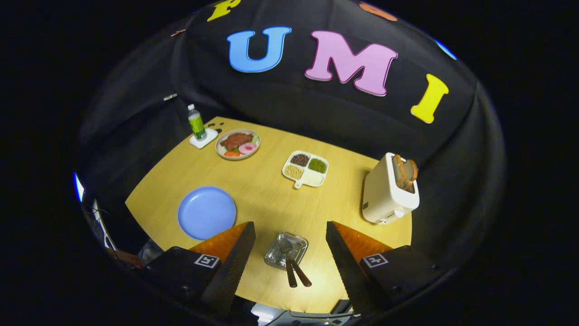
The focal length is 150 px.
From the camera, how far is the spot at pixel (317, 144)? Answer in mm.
It's 657 mm away.
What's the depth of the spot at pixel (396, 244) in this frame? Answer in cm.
Roughly 32.4 cm.
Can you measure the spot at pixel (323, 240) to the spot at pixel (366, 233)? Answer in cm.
13.5 cm or so.
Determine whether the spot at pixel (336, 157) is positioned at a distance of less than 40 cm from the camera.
No
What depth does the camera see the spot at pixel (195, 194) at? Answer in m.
Around 0.397 m.
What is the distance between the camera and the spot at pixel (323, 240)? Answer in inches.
Close to 13.8 in.
